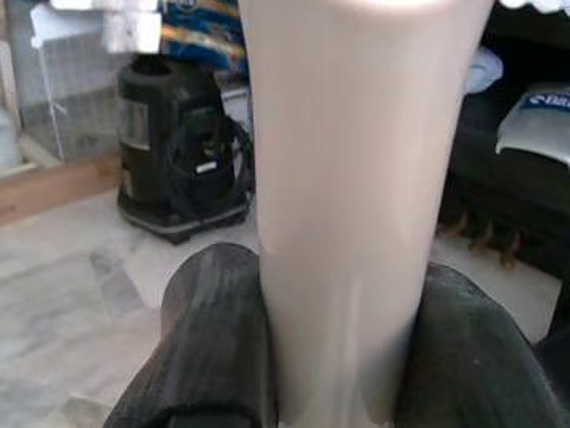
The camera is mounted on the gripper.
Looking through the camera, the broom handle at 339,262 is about 7.3 centimeters away.
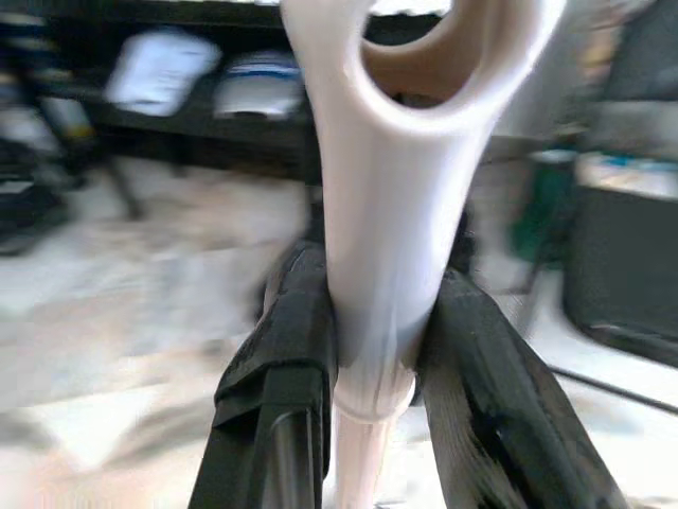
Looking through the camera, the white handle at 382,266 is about 6.9 centimeters away.
